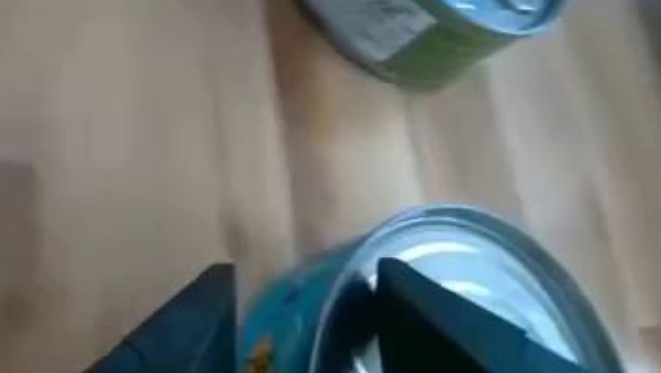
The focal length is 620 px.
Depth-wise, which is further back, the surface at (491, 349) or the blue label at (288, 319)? blue label at (288, 319)
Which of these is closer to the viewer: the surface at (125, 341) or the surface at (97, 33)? surface at (125, 341)
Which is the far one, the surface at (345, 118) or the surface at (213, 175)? surface at (345, 118)
